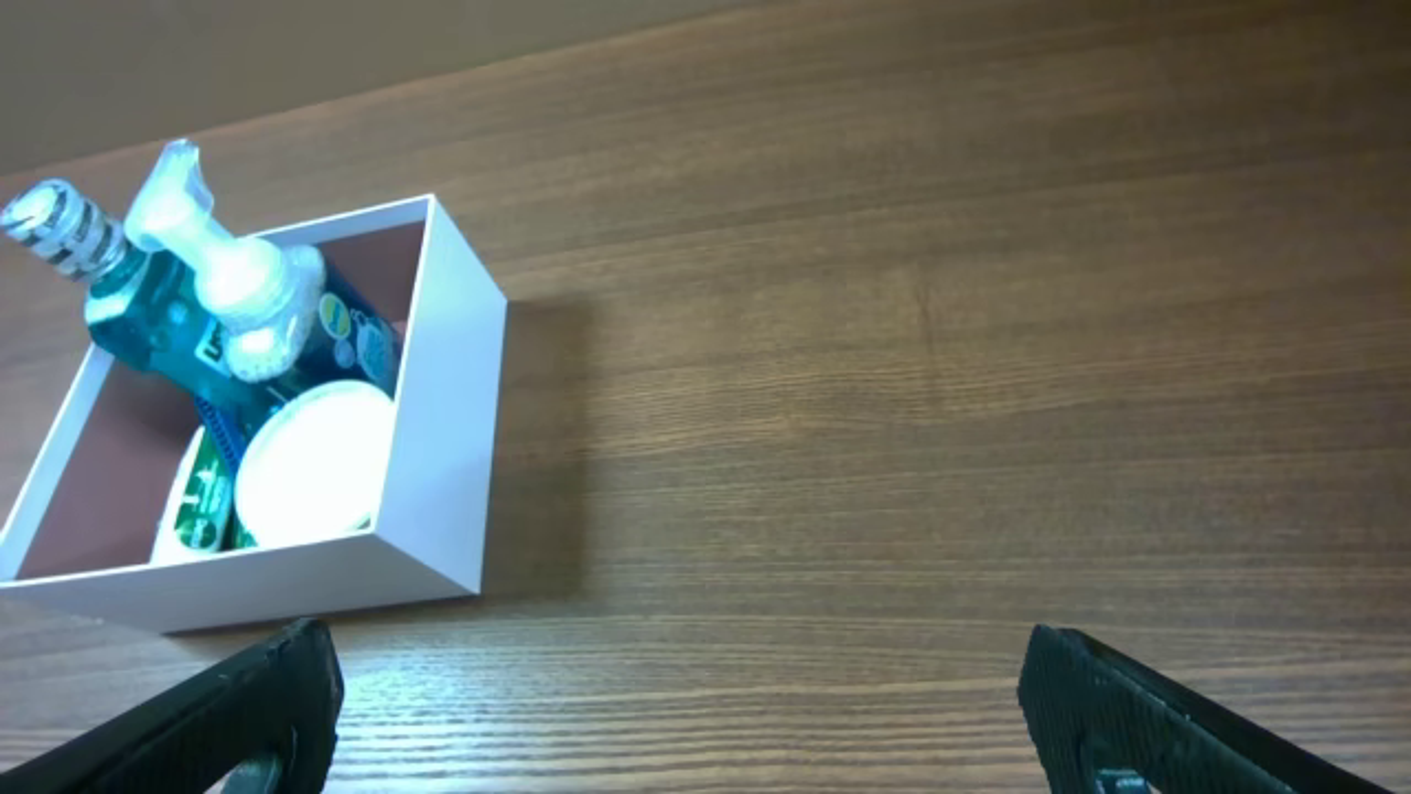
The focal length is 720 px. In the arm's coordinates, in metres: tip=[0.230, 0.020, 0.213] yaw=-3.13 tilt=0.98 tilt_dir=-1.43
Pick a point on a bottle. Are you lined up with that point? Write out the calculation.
Bottle: at (311, 334)
Going straight down, the gripper lands at: (806, 769)
Offset right in the image ≈ -0.216 m
Offset up in the image ≈ 0.182 m
Image right, in the arm's axes = (cos(yaw), sin(yaw)) = (cos(-3.13), sin(-3.13)) = (-1.000, -0.012)
Image up, in the arm's axes = (-sin(yaw), cos(yaw)) = (0.012, -1.000)
Move = offset right × image right + offset up × image up = -0.216 × (-1.000, -0.012) + 0.182 × (0.012, -1.000) = (0.218, -0.179) m
New position = tip + move = (0.230, 0.020) + (0.218, -0.179) = (0.448, -0.159) m
Distance to move = √(0.218² + (-0.179)²) = 0.282 m
Lined up (within 0.02 m)? 0.282 ≥ 0.02, so no
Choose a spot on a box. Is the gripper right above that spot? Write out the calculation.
Box: at (80, 528)
Going straight down, the gripper lands at: (806, 769)
Offset right in the image ≈ -0.346 m
Offset up in the image ≈ 0.104 m
Image right, in the arm's axes = (cos(yaw), sin(yaw)) = (cos(-3.13), sin(-3.13)) = (-1.000, -0.012)
Image up, in the arm's axes = (-sin(yaw), cos(yaw)) = (0.012, -1.000)
Move = offset right × image right + offset up × image up = -0.346 × (-1.000, -0.012) + 0.104 × (0.012, -1.000) = (0.347, -0.100) m
New position = tip + move = (0.230, 0.020) + (0.347, -0.100) = (0.577, -0.080) m
Distance to move = √(0.347² + (-0.100)²) = 0.361 m
Lined up (within 0.02 m)? 0.361 ≥ 0.02, so no
